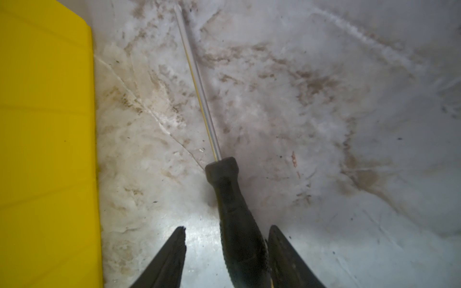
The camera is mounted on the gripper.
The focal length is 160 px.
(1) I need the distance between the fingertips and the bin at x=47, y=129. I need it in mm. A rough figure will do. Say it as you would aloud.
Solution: one hundred seventeen millimetres
